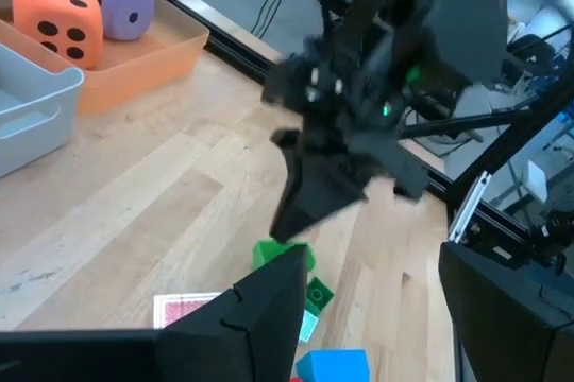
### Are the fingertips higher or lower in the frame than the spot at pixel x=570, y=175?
lower

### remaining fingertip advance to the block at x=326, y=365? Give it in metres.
0.149 metres

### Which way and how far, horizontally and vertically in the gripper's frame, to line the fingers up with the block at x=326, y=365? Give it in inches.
left by 0.9 inches, down by 8.0 inches

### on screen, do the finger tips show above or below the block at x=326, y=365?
above

